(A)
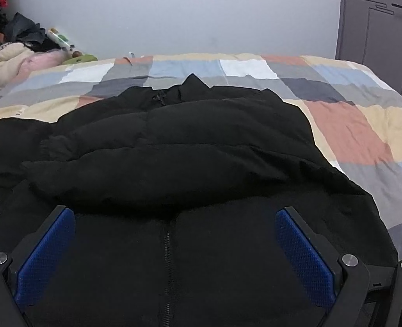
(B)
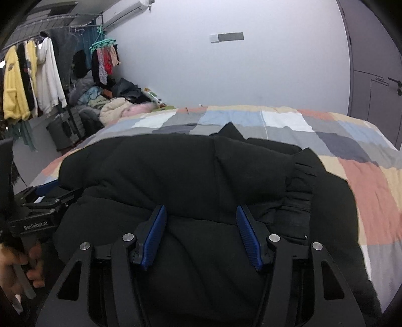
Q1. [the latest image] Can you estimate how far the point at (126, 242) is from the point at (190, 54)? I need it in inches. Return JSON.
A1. {"result_in": 72.5}

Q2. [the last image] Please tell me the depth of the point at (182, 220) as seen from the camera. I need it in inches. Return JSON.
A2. {"result_in": 5.1}

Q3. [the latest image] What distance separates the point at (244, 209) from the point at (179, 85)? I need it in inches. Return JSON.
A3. {"result_in": 73.0}

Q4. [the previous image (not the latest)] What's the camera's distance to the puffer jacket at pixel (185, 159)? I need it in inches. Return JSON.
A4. {"result_in": 12.0}

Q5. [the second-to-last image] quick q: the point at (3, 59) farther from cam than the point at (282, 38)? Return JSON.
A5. {"result": false}

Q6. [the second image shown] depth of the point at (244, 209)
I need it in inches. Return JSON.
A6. {"result_in": 4.2}

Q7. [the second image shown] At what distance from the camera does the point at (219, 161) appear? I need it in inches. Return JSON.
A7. {"result_in": 5.4}

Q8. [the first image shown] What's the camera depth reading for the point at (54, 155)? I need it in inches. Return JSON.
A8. {"result_in": 13.0}

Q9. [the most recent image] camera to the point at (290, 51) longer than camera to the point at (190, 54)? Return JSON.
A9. {"result": false}

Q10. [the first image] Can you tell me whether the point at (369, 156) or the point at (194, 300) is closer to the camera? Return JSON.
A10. {"result": "point at (194, 300)"}

